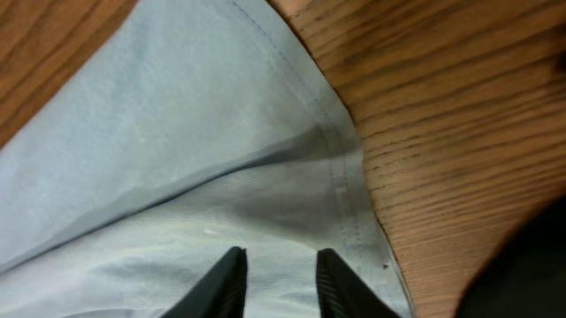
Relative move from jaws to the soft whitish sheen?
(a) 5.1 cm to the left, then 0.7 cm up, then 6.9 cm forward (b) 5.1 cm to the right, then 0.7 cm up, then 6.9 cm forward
(a)
